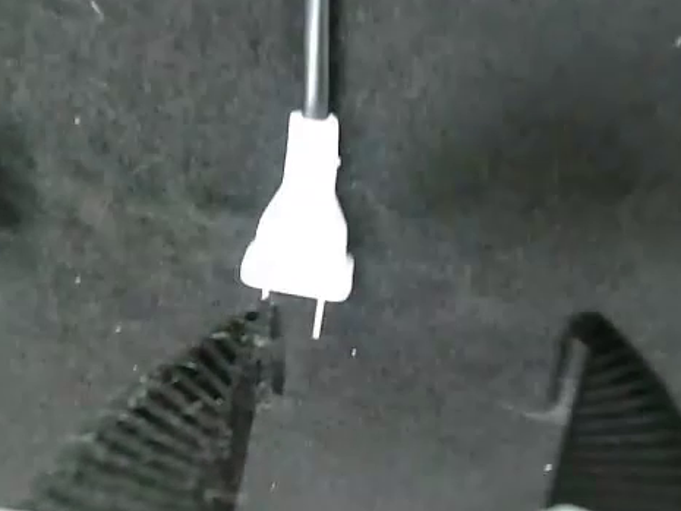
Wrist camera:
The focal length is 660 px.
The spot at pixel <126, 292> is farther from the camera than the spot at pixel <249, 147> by 3.0 cm.
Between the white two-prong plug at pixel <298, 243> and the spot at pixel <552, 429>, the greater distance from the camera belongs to the spot at pixel <552, 429>.
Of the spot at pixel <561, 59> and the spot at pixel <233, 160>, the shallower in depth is the spot at pixel <561, 59>.
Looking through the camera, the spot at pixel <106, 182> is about 14.3 cm away.
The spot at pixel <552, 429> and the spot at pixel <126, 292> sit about 11.7 cm from each other.
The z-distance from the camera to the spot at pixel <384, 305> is 15.8 cm.
